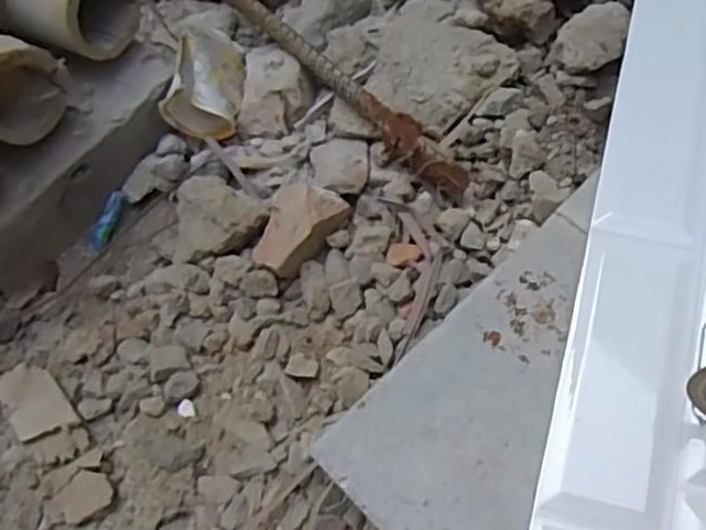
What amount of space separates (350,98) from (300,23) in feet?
0.36

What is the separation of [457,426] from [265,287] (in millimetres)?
208

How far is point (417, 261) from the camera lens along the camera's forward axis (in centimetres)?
54.5

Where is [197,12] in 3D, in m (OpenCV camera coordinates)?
(-0.147, -0.244, 0.721)

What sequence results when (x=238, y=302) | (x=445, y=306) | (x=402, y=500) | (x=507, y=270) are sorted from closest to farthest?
1. (x=402, y=500)
2. (x=507, y=270)
3. (x=445, y=306)
4. (x=238, y=302)

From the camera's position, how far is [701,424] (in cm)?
38.7

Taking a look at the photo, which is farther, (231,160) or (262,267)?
(231,160)

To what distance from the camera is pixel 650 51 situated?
53.5 centimetres

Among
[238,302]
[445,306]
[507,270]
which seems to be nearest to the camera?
[507,270]

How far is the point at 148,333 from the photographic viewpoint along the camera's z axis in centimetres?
58.8

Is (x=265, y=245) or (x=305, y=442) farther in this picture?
(x=265, y=245)

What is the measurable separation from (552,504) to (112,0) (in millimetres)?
510

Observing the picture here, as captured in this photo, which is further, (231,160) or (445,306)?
(231,160)

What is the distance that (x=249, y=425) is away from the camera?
0.52 metres

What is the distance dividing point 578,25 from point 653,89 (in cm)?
7.9

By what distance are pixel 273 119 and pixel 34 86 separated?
0.18 meters

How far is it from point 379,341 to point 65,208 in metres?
0.30

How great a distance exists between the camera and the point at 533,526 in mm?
380

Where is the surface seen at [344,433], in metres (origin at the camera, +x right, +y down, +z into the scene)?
(-0.004, 0.101, 0.429)

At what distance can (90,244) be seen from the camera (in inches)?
25.65

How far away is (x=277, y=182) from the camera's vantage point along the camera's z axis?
62.6 cm

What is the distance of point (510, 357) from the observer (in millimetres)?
434

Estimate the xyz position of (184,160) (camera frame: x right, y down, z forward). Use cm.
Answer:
(-14.1, -8.9, 63.8)
